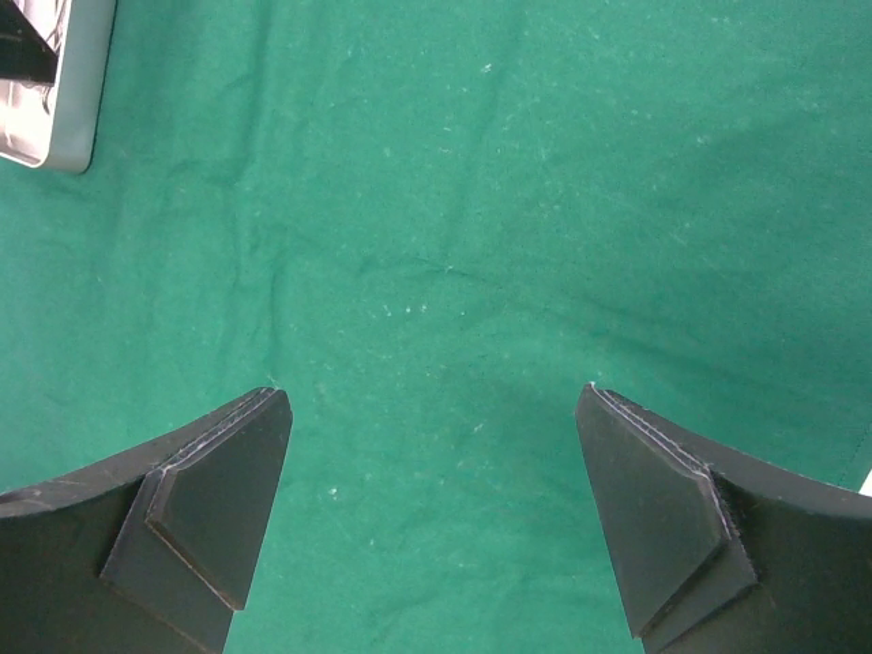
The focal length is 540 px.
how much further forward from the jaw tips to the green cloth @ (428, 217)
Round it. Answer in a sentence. For the fingertips to be even with the green cloth @ (428, 217), the arm must advance 14 centimeters.
